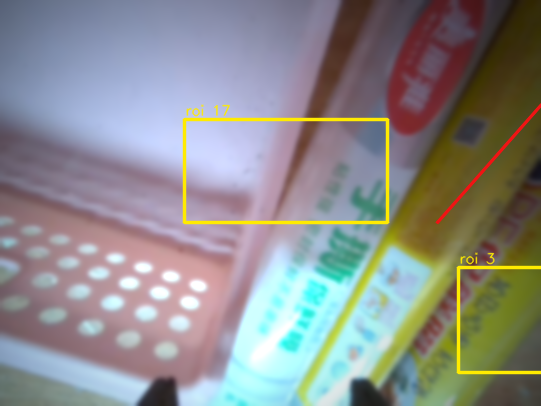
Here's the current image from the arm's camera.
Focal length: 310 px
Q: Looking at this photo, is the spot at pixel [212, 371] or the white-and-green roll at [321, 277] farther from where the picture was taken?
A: Between the spot at pixel [212, 371] and the white-and-green roll at [321, 277], the greater distance from the camera belongs to the white-and-green roll at [321, 277].
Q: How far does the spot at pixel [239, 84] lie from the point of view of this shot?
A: The depth at the spot at pixel [239, 84] is 161mm.
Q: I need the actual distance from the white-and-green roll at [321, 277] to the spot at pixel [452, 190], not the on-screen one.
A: In the real scene, the white-and-green roll at [321, 277] and the spot at pixel [452, 190] are separated by 67mm, point to point.
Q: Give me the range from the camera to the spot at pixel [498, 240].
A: From the lens, the spot at pixel [498, 240] is about 146mm away.
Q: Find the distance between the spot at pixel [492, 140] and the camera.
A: The estimated depth of the spot at pixel [492, 140] from the camera is 130mm.
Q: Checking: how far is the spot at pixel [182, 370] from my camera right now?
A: The camera is separated from the spot at pixel [182, 370] by 111mm.
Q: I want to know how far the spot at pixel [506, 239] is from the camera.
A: Looking through the camera, the spot at pixel [506, 239] is about 145mm away.
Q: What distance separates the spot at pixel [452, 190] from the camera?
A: The spot at pixel [452, 190] sits 136mm from the camera.
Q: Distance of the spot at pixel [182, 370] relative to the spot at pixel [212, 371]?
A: The actual distance between the spot at pixel [212, 371] and the spot at pixel [182, 370] is close to 12mm.
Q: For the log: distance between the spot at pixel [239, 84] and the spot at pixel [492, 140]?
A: The spot at pixel [492, 140] lies at a distance from the spot at pixel [239, 84] of about 116mm.
